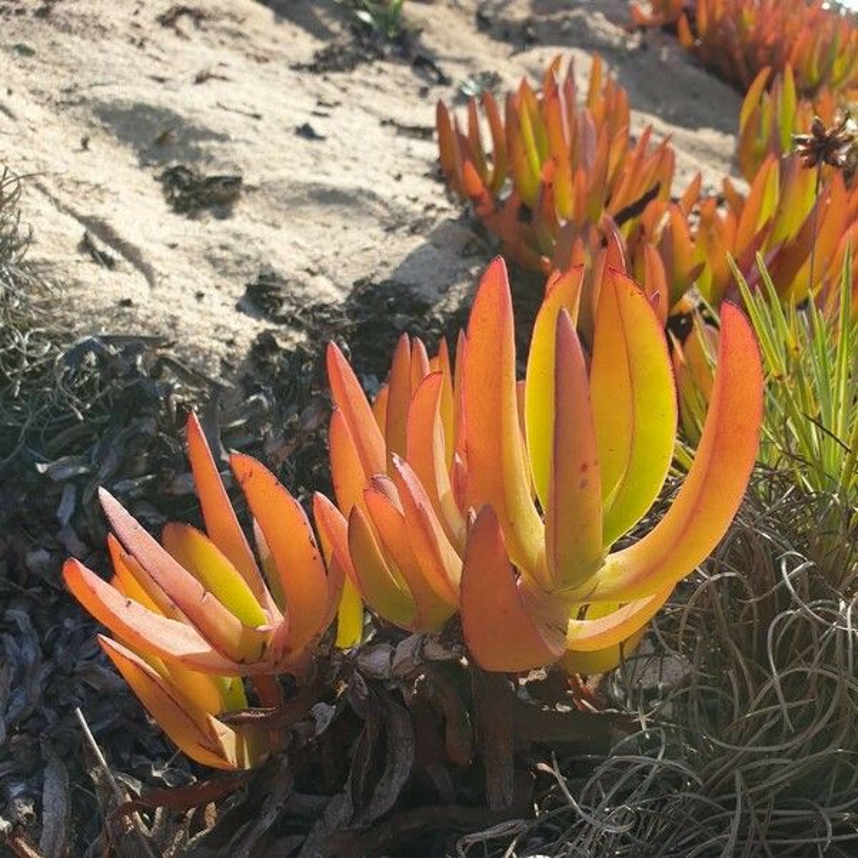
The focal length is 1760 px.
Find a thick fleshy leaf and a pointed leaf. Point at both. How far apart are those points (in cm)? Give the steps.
Thick fleshy leaf: pixel (499, 422), depth ~ 44.5 cm
Pointed leaf: pixel (702, 478), depth ~ 42.5 cm
Offset across the image ~ 5.0 cm
Depth offset = 44.5 - 42.5 = 2.0 cm
Distance = sqrt(offset across the image**2 + depth offset**2) = sqrt(5.0**2 + 2.0**2) = 5.4 cm
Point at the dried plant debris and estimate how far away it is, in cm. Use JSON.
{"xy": [200, 190], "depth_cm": 83.5}
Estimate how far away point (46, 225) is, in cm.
75.1
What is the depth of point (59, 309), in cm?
69.8
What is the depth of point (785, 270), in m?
0.740
